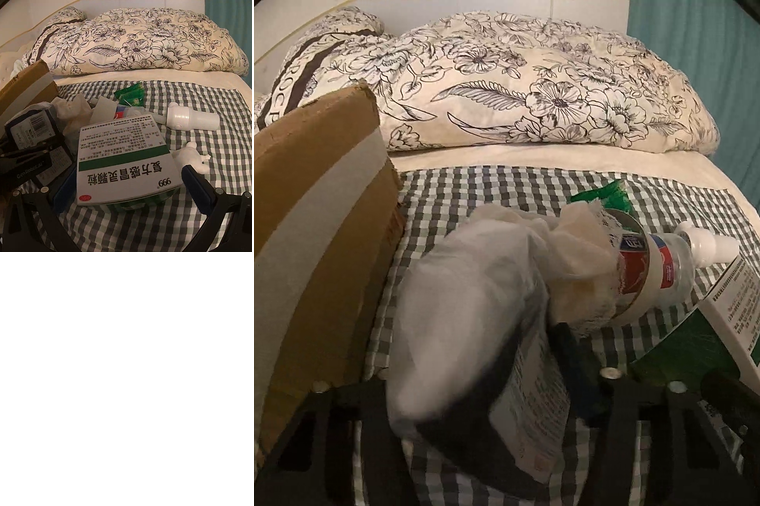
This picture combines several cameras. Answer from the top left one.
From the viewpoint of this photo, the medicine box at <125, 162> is 84 millimetres away.
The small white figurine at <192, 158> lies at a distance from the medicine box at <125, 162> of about 106 millimetres.
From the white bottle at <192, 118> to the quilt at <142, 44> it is 300 millimetres.
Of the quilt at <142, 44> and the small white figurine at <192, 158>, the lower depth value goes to the small white figurine.
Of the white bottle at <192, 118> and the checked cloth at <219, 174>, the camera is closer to the checked cloth.
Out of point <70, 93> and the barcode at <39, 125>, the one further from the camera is point <70, 93>.
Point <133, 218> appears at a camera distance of 119 millimetres.
